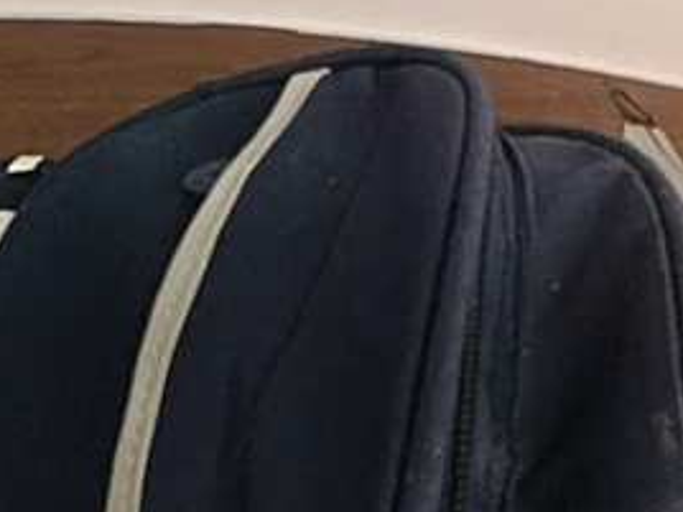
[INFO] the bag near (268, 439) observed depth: 113 millimetres
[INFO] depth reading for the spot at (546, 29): 783 millimetres
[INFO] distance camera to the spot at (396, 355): 110 millimetres
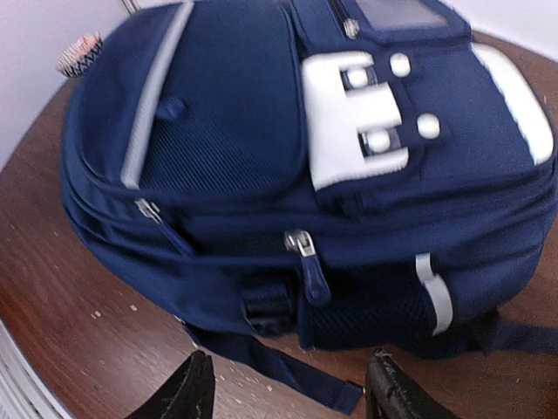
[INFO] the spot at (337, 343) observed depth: 149 millimetres
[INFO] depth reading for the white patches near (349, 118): 187 millimetres
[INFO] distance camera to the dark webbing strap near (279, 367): 210 millimetres
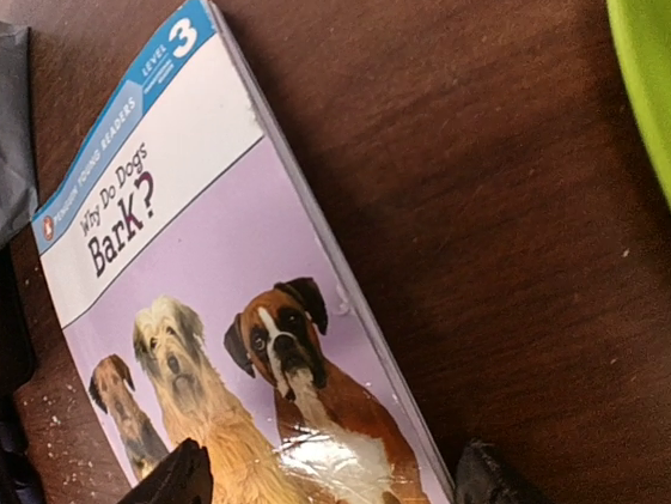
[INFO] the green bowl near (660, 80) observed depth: 55 millimetres
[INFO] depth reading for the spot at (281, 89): 111 millimetres
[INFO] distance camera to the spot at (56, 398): 199 millimetres
